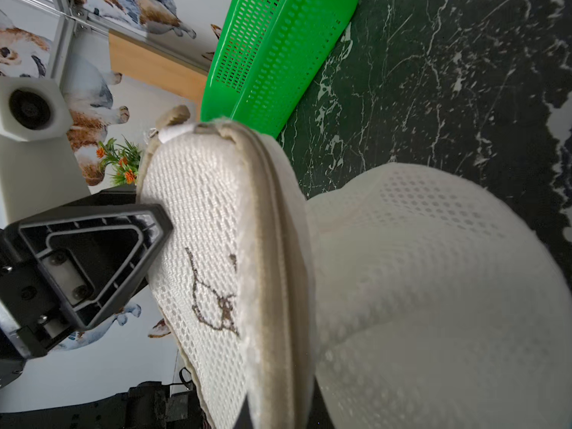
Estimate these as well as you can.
> Which way, up or down in its own camera frame, should the end effector shift to point directly at the green basket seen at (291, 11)?
up
> How much do the fingers need to go left or right to get in line with the green basket?
right by 0.2 in
> Distance from the jaw tips to the green basket along the approach axis?
10.7 in
